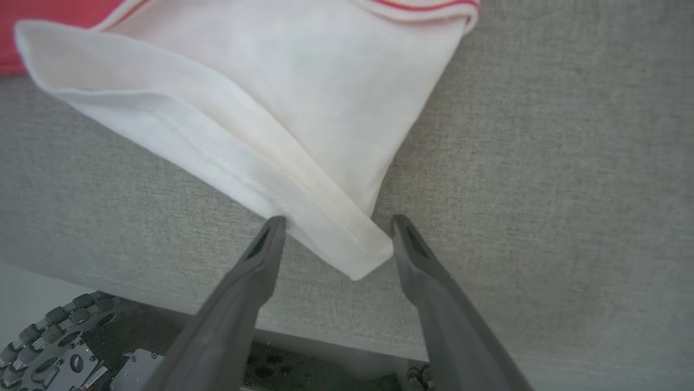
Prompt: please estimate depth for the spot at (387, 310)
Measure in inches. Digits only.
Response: 4.3

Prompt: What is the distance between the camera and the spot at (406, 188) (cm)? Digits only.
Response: 9.6

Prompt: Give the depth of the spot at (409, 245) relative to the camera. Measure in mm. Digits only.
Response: 86

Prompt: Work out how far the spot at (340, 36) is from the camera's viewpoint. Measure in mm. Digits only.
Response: 79

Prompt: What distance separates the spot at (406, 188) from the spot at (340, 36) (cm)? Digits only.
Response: 5.4

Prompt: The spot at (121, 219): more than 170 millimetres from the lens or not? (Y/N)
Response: N

